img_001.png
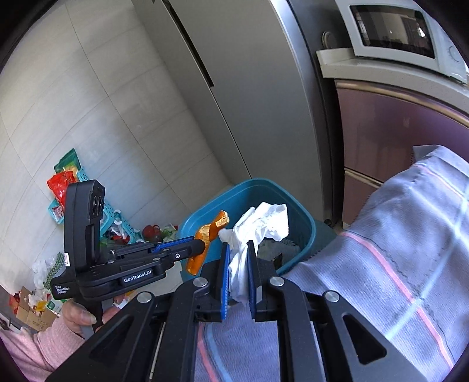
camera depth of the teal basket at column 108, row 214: 877 mm
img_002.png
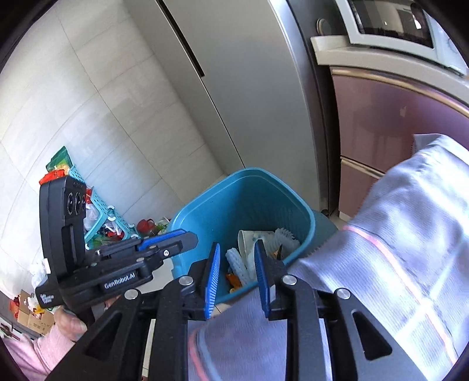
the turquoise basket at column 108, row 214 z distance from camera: 940 mm
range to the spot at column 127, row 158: 1014 mm
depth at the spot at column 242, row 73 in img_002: 493 mm
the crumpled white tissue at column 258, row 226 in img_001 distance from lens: 140 mm
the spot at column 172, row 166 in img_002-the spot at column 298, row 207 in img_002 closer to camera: the spot at column 298, row 207 in img_002
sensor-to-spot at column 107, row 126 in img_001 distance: 858 mm
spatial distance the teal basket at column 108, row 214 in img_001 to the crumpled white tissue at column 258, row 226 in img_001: 1067 mm
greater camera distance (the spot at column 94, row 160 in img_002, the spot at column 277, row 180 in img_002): the spot at column 94, row 160 in img_002
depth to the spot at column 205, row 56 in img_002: 533 mm
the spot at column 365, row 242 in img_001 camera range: 121 mm
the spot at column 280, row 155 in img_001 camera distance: 709 mm
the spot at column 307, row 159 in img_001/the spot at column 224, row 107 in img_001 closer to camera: the spot at column 307, row 159 in img_001
